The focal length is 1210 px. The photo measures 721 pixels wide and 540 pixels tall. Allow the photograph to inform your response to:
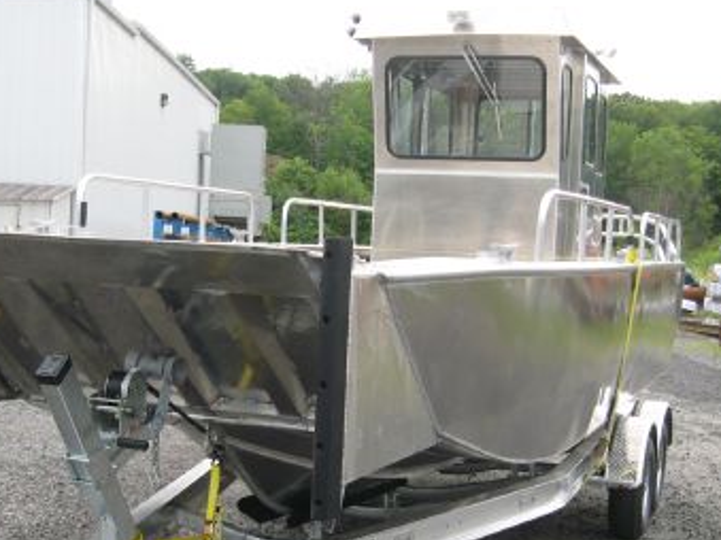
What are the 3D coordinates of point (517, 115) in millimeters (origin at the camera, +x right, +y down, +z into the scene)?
(960, -942, 7595)

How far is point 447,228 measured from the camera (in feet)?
25.5

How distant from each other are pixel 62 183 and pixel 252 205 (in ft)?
47.6

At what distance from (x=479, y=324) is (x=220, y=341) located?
3.35 ft

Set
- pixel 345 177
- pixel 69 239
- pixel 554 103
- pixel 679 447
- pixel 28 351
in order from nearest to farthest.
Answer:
pixel 69 239, pixel 28 351, pixel 554 103, pixel 679 447, pixel 345 177

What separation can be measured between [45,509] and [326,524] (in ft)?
14.1

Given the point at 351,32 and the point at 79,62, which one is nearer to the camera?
the point at 351,32

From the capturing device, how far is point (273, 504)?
582 cm

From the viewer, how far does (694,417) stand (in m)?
14.7

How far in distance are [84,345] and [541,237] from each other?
2263 mm

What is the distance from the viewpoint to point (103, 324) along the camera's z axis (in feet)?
15.4

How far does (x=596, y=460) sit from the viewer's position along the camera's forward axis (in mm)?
7313

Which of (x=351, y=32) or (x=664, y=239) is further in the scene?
(x=664, y=239)

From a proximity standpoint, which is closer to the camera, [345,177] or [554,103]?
[554,103]

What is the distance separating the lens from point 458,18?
741 centimetres

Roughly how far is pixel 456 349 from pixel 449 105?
11.3 feet

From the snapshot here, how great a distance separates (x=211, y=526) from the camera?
175 inches

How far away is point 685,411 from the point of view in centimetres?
1537

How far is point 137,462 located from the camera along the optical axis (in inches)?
352

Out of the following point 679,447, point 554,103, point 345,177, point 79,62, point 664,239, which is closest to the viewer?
point 554,103

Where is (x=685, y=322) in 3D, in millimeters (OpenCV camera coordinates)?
(9423, 1540, 35895)

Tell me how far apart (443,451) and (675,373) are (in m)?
16.5

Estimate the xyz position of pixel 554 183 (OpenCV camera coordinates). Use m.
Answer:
(1.18, -0.52, 7.57)
